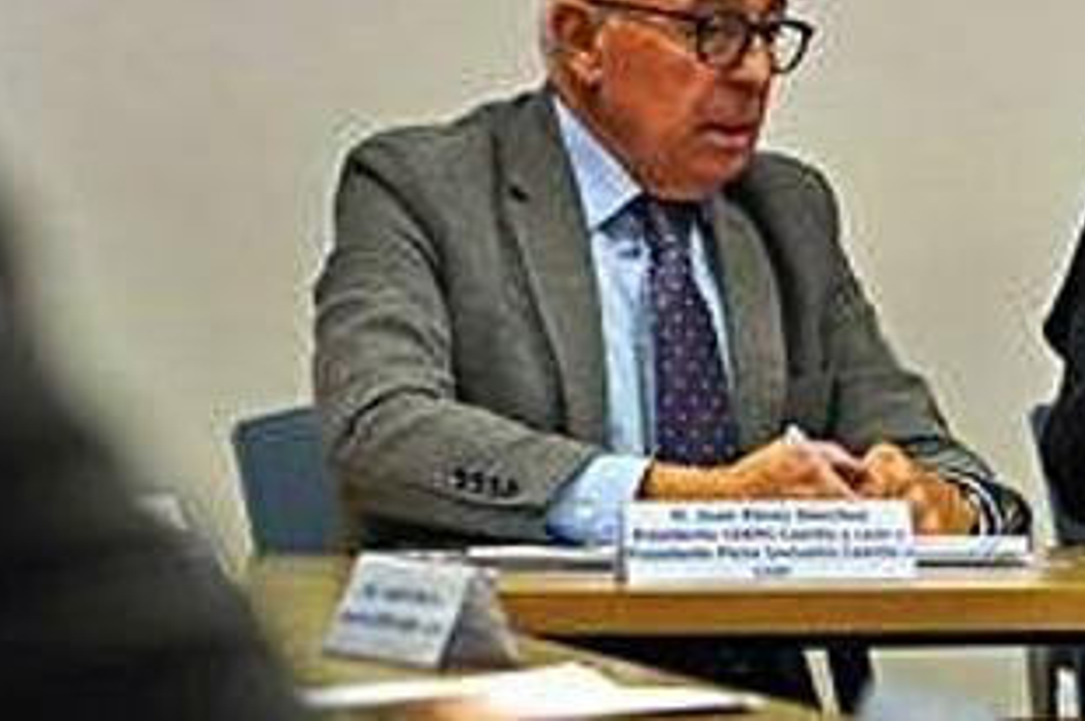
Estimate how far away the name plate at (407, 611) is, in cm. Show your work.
Edges: (324, 630), (517, 646)
Real size ~ 12.6 cm
Size in the image = sqrt((517 - 324)**2 + (646 - 630)**2) = 194 px
Focal length ~ 4810 px
Depth = focal length * real size / size in the image = 4810 * 12.6 / 194 = 312.4 cm
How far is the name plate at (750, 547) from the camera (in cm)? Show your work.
Edges: (615, 546), (918, 543)
Real size ~ 26.3 cm
Size in the image = sqrt((918 - 615)**2 + (546 - 543)**2) = 303 px
Depth = focal length * real size / size in the image = 4810 * 26.3 / 303 = 417.5 cm
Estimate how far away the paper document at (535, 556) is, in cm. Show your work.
Edges: (455, 555), (617, 557)
Real size ~ 14.6 cm
Size in the image = sqrt((617 - 455)**2 + (557 - 555)**2) = 162 px
Depth = focal length * real size / size in the image = 4810 * 14.6 / 162 = 433.5 cm
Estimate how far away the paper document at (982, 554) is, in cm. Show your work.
Edges: (913, 552), (1036, 552)
Real size ~ 11.0 cm
Size in the image = 1036 - 913 = 123 px
Depth = focal length * real size / size in the image = 4810 * 11.0 / 123 = 430.2 cm
